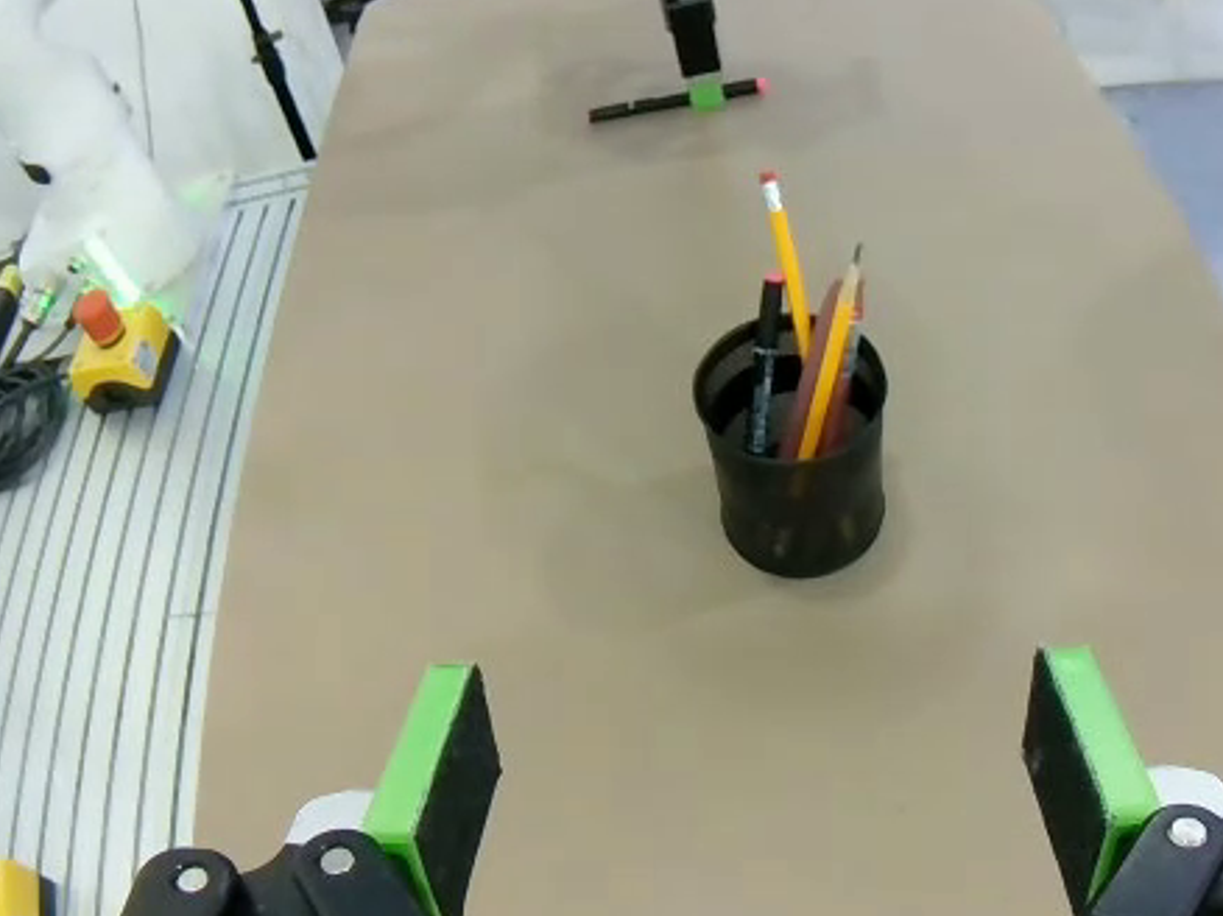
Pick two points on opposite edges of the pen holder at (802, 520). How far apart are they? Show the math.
Actual size: about 12.1 cm
Edge pixels: (790, 319), (790, 576)
Size in the image = 576 - 319 = 257 px
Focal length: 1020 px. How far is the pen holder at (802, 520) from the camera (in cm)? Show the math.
Depth = focal length * actual size / size in the image = 1020 * 12.1 / 257 = 48.0 cm
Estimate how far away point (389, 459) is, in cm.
55.3
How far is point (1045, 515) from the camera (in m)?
0.488
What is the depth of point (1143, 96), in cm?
222.2
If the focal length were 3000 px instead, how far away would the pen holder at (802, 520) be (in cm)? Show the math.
Depth = focal length * actual size / size in the image = 3000 * 12.1 / 257 = 141.2 cm
